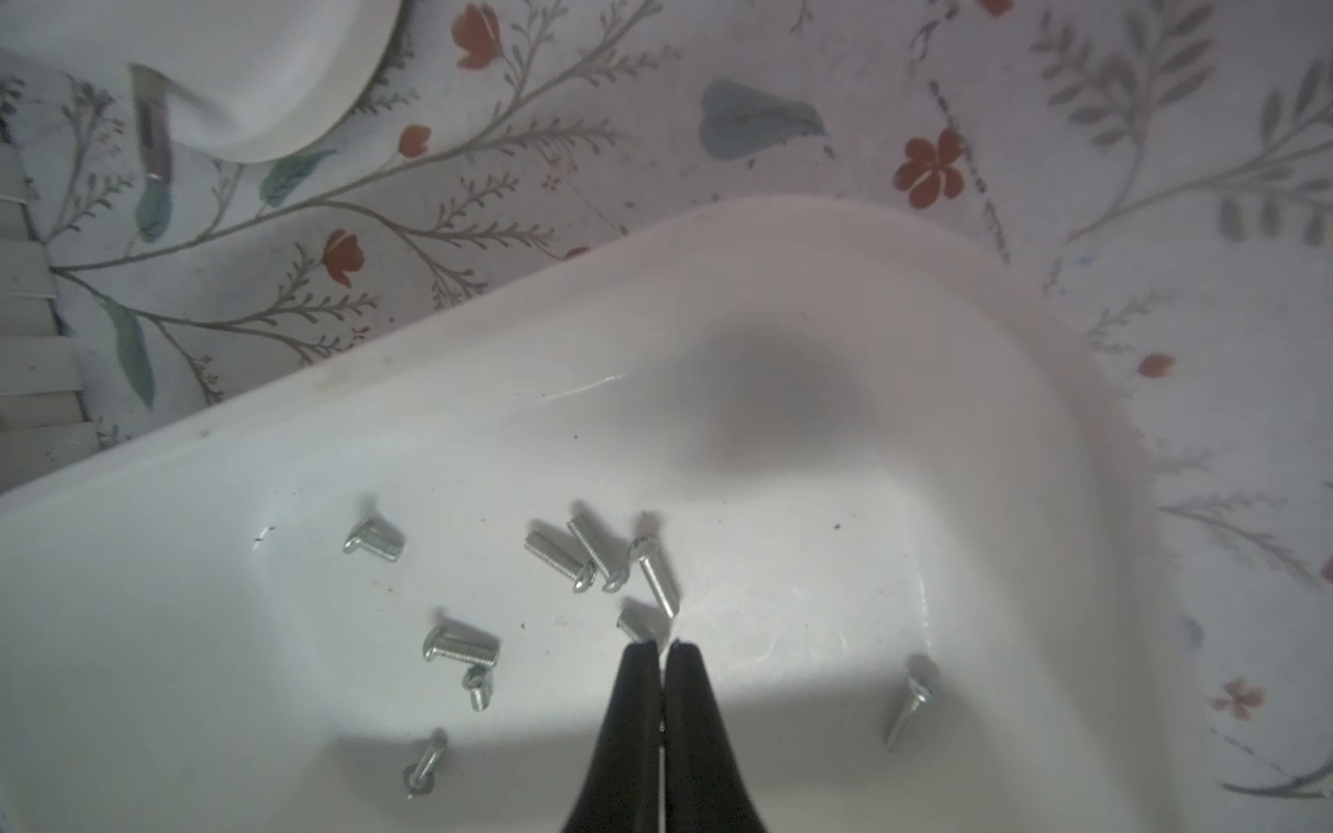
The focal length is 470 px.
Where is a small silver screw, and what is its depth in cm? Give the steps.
Pixel: (368, 536)
Endpoints: (350, 533), (403, 544)
Apparent size = sqrt((403 - 350)**2 + (544 - 533)**2) = 54 px
Actual size ~ 1.7 cm
Distance from the camera = focal length * actual size / apparent size = 470 * 1.7 / 54 = 14.8 cm
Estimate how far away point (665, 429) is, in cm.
13.3
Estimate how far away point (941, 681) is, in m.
0.13
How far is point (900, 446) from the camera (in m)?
0.12
